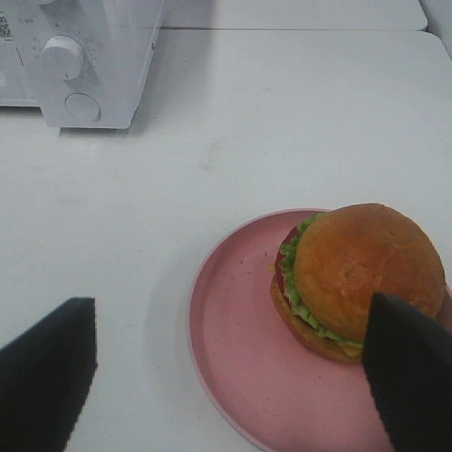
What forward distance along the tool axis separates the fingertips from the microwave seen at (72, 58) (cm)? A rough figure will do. 36 cm
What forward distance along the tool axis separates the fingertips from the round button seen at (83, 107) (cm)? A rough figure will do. 40 cm
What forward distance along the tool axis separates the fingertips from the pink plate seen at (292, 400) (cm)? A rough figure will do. 17 cm
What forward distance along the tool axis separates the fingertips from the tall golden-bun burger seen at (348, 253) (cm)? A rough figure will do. 17 cm
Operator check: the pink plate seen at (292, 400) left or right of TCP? Right
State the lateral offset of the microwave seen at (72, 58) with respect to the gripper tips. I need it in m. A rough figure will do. Left 0.14 m
